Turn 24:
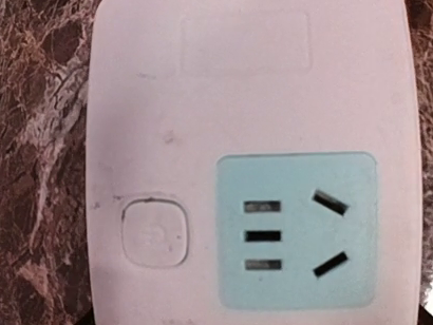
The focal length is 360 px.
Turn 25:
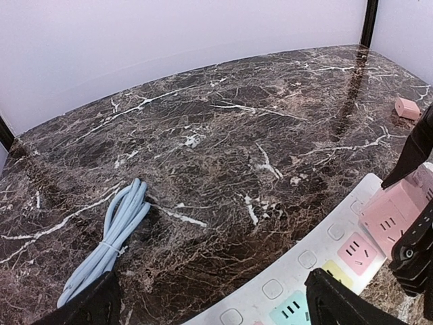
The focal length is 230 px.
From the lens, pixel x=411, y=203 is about 139 millimeters away.
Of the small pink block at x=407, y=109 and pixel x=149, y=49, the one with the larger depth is pixel x=149, y=49.
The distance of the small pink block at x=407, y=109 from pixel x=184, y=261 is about 469 millimeters.
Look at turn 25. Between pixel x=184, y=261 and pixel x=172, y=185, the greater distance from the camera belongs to pixel x=172, y=185.
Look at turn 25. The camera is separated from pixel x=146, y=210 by 236 millimeters.
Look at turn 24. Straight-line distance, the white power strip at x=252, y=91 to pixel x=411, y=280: 54 millimeters.
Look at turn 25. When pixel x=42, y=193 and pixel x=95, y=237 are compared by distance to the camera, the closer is pixel x=95, y=237.
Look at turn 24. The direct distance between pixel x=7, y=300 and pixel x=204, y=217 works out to 101 millimeters.
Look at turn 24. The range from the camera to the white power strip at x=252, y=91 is 75 millimeters.
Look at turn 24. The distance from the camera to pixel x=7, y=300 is 120 millimeters.
